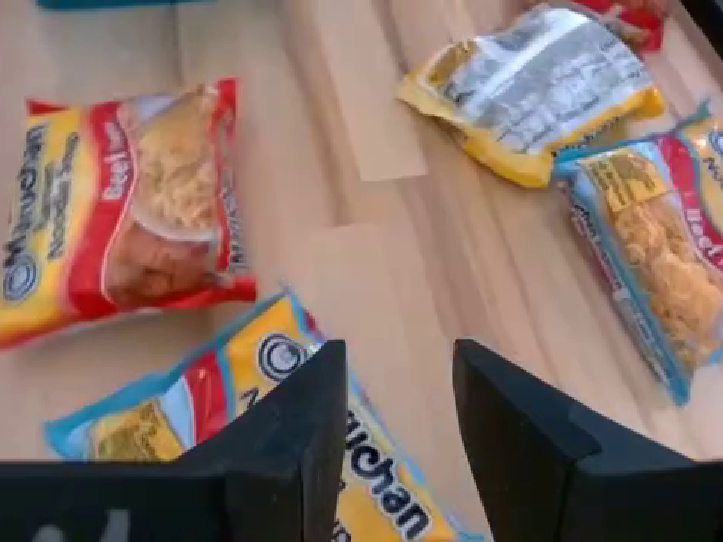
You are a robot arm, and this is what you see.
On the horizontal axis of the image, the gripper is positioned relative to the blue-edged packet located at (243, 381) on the right.
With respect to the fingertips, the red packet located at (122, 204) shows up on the left side of the frame.
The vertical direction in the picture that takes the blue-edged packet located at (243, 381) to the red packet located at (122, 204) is up.
